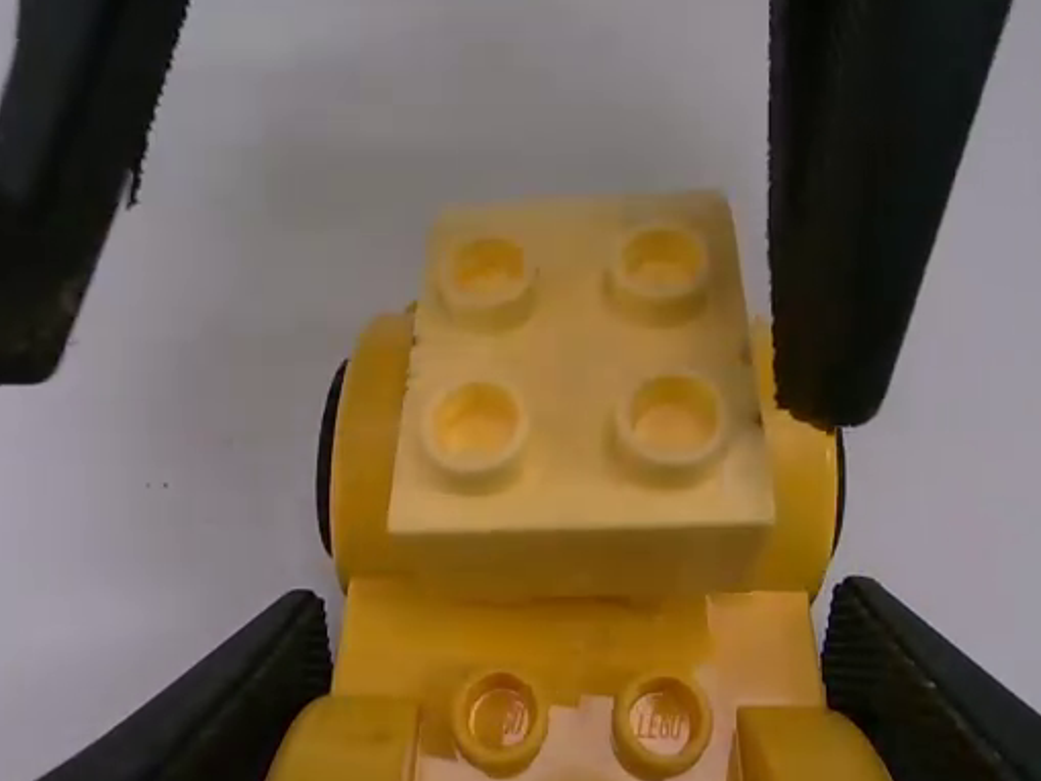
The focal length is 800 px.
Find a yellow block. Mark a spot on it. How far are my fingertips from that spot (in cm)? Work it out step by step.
Where the fingertips would meet: pixel (577, 630), depth ~ 9.5 cm
Yellow block: pixel (344, 761), depth ~ 7.3 cm
Forward = object depth - fingertip depth = 7.3 - 9.5 = -2.2 cm
Right of the fingertips ~ -2.2 cm
Down from the fingertips ~ 0.4 cm
Total distance = sqrt(forward**2 + right**2 + down**2) = sqrt((-2.2)**2 + (-2.2)**2 + 0.4**2) = 3.1 cm
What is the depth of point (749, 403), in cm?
7.3
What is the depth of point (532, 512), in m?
0.072
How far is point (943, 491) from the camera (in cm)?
12.0
